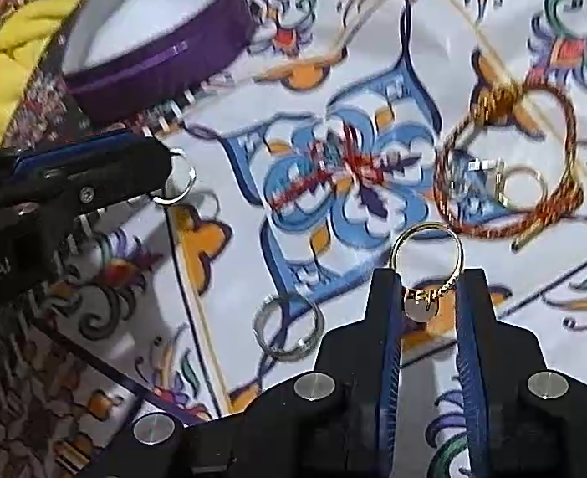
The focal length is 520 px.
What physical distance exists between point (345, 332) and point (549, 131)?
122mm

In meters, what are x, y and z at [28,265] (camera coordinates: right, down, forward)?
(-0.061, 0.008, 0.108)

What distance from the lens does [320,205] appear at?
18.1cm

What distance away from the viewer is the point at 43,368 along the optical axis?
0.580ft

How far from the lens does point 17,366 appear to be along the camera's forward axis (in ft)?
0.598

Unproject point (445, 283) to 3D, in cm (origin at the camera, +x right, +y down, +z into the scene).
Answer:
(4.5, 1.4, 15.2)

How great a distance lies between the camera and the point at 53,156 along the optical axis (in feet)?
0.552

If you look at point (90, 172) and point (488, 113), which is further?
point (488, 113)

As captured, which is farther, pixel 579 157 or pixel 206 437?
pixel 579 157

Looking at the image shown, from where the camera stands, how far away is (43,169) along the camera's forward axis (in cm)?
15.1

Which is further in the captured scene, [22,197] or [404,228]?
[404,228]

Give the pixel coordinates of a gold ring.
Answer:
[428, 247]

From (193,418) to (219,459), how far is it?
0.089 m

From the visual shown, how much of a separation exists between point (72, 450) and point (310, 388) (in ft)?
0.398

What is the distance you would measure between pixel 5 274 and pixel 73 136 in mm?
170

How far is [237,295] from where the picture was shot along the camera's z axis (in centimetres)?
17.5

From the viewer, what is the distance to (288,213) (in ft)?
0.605

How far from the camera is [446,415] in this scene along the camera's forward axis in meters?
0.133
